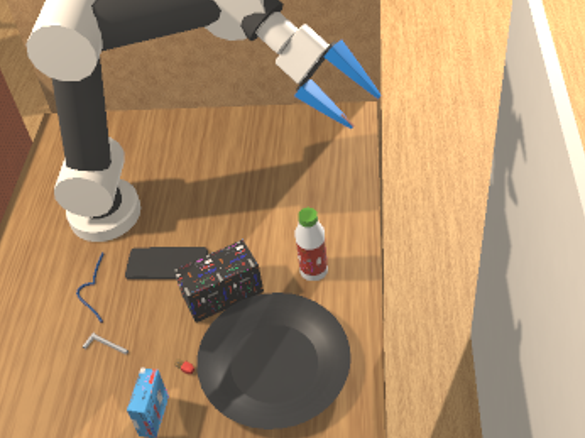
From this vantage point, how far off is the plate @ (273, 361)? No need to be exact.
Close to 1.2 m.
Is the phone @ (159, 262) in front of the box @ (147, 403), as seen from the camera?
No
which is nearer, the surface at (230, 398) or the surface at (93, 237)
It's the surface at (230, 398).
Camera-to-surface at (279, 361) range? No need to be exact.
1.2 m.
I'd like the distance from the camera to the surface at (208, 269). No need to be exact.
Estimated at 1.3 m.
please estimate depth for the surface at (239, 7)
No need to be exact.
1.2 m, roughly.
